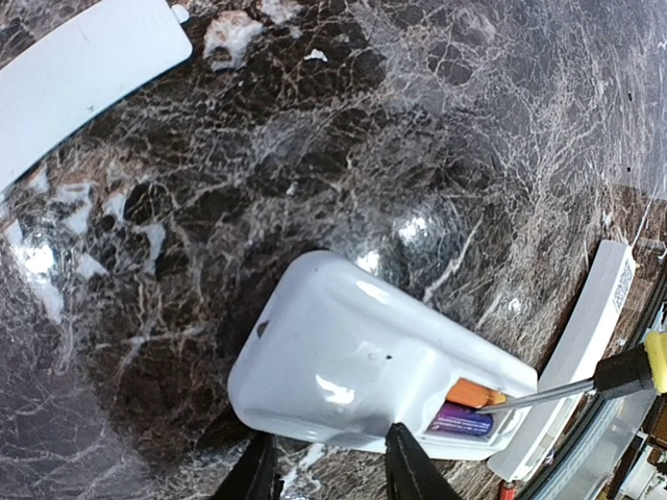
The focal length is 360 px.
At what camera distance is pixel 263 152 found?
8.3 cm

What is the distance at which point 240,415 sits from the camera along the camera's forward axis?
79mm

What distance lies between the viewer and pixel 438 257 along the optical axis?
0.370 feet

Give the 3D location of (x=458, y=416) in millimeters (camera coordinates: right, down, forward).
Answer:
(44, 54, 103)

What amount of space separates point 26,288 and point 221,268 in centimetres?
5.0

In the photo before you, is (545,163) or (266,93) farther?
(545,163)

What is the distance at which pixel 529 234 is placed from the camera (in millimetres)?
134

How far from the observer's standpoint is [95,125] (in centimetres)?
6.5

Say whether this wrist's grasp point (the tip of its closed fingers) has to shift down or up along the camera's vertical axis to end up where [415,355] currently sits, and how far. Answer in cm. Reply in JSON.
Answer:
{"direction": "up", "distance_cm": 2.7}

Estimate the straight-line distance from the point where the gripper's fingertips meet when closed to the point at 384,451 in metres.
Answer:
0.017

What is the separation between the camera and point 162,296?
0.079m

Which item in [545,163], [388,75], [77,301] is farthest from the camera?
[545,163]

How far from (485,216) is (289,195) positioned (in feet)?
0.241

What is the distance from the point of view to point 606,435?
0.303 meters

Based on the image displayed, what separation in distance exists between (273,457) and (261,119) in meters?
0.088

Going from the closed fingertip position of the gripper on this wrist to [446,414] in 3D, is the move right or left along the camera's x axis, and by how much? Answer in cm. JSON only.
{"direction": "right", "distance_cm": 3.6}

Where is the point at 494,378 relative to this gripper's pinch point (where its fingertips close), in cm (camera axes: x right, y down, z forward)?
(5.5, -1.1, 1.4)

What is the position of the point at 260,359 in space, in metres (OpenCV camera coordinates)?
(-0.015, 0.025, 0.079)

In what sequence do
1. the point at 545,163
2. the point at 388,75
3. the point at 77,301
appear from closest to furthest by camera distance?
the point at 77,301 < the point at 388,75 < the point at 545,163

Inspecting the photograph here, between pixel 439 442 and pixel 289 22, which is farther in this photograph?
pixel 439 442

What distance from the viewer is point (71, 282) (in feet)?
0.225

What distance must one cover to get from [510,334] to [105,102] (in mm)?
167

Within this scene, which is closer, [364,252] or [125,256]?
[125,256]

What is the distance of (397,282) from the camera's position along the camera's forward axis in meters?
0.107

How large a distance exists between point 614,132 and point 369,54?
186 mm

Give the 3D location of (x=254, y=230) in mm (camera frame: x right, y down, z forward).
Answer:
(-17, -5, 86)
